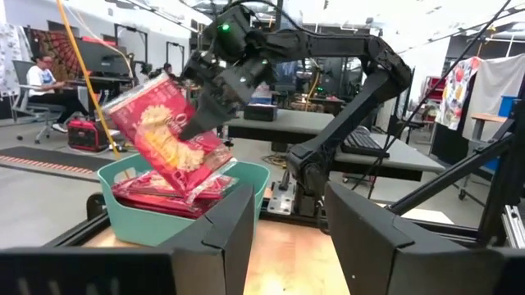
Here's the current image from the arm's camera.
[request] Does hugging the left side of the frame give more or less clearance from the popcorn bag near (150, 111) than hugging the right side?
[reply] less
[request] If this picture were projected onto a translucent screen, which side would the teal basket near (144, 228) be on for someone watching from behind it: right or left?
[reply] right
